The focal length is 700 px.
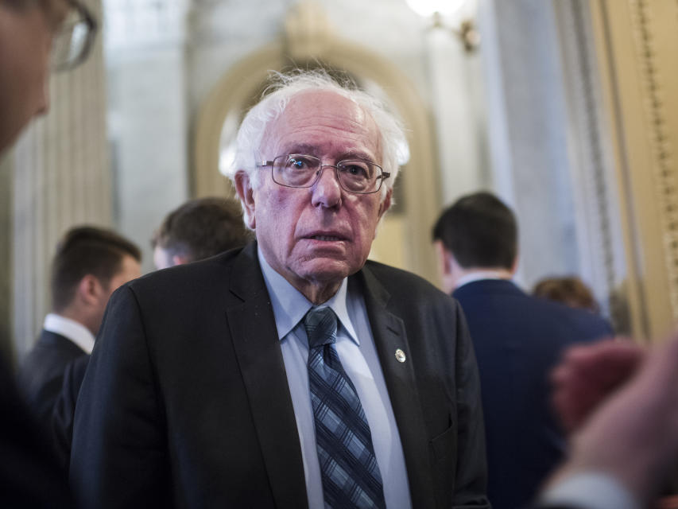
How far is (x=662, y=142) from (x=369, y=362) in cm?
234

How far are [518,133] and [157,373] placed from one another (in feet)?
18.7

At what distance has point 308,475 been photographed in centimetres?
168

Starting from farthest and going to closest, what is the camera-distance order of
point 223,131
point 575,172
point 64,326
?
point 223,131 > point 575,172 > point 64,326

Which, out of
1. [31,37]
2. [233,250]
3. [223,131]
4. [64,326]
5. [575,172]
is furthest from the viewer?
[223,131]

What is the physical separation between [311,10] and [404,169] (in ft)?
9.44

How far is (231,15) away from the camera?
36.8 feet

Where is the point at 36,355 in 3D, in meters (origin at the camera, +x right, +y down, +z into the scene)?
(-1.31, 0.44, 3.03)

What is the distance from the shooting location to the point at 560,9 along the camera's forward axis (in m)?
4.66

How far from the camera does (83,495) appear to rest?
5.10 ft

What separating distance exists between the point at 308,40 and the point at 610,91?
7950 mm

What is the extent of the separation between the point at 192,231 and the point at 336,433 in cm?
140

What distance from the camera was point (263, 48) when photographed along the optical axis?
11033 millimetres

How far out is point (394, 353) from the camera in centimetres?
190

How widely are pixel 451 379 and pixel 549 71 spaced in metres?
5.48

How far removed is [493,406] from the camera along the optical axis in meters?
2.36

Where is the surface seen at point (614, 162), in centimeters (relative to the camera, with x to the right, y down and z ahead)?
(140, -47, 359)

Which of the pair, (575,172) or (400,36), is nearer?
(575,172)

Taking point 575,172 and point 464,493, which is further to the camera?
point 575,172

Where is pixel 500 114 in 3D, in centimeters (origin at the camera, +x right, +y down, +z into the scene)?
(159, -137, 693)

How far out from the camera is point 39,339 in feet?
10.3

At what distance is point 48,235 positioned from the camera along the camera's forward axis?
538 centimetres

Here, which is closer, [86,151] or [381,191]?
[381,191]
